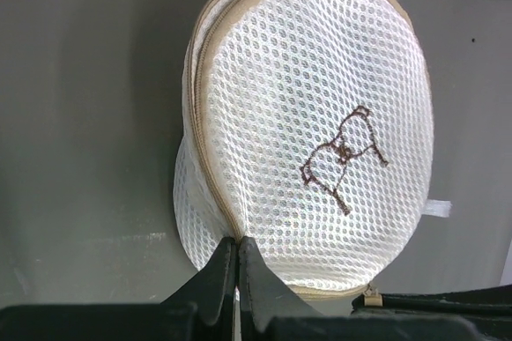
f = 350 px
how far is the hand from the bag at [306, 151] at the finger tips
About 5.5 centimetres.

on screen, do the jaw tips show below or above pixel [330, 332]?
Above.

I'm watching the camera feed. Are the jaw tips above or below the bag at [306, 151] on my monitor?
Below.

